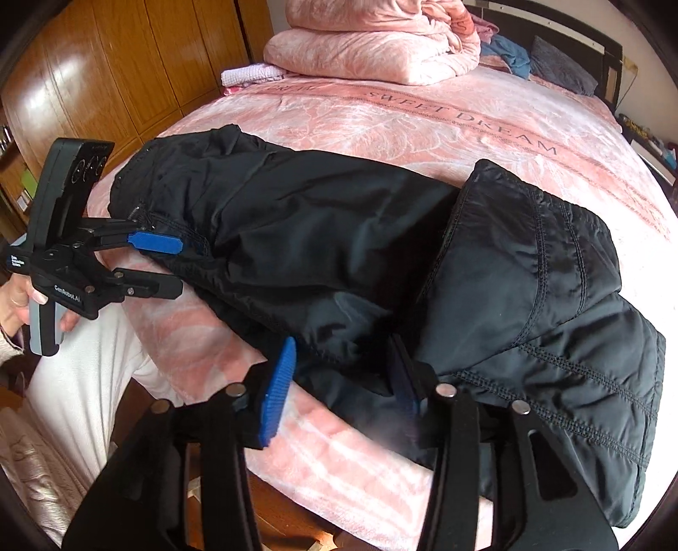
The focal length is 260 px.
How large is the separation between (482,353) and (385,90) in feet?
1.920

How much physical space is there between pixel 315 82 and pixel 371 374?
0.773 m

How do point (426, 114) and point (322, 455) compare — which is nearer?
point (322, 455)

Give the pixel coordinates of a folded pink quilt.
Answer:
[373,47]

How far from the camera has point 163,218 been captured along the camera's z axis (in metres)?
0.226

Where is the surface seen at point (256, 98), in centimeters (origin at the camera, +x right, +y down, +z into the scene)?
(-23.4, -50.7, 56.8)

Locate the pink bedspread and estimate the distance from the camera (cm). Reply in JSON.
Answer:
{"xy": [424, 123], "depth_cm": 33.8}

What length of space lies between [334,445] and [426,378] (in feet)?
0.240

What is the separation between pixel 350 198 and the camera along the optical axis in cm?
18.1

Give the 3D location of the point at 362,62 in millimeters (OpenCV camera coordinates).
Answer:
(57, -586, 516)

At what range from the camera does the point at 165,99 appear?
1203mm

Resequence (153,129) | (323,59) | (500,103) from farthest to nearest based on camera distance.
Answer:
(153,129) → (323,59) → (500,103)

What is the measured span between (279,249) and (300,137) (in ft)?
0.859

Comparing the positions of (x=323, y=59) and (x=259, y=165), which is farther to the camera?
(x=323, y=59)

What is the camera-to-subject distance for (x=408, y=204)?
0.173 m

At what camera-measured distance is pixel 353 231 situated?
0.160 meters

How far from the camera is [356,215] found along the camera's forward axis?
16.8 centimetres

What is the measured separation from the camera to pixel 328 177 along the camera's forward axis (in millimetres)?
199

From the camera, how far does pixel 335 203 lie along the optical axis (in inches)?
7.04
